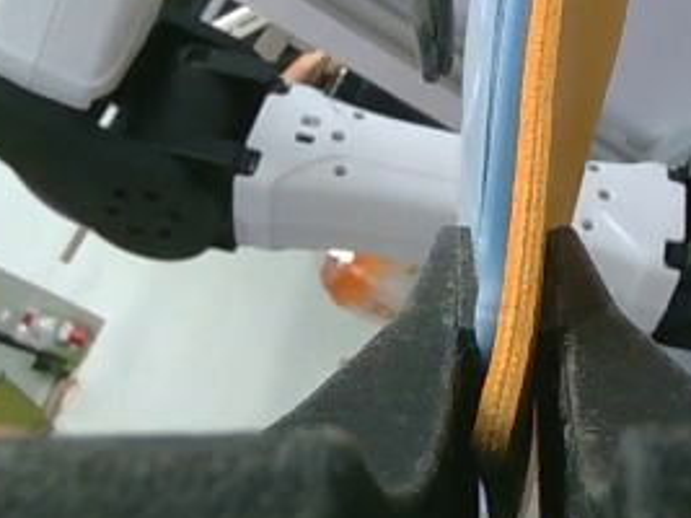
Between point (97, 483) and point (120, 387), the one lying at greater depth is point (120, 387).
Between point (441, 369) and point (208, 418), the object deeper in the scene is point (208, 418).
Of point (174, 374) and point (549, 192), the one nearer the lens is point (549, 192).
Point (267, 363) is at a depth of 9.6 ft.
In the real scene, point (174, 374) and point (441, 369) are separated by 9.1 ft, point to point.
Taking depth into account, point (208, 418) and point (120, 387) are 0.8 ft apart.
